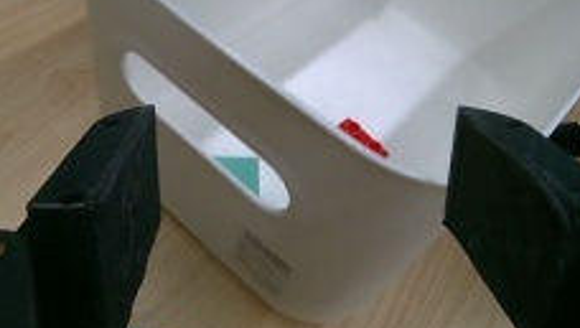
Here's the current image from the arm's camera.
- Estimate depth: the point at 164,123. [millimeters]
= 213
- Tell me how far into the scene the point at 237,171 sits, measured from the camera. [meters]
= 0.29
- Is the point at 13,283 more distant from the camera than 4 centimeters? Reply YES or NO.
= YES
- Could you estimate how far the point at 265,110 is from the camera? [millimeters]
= 161
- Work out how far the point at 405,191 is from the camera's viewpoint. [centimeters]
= 15
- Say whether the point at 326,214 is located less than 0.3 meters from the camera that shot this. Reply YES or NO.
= YES
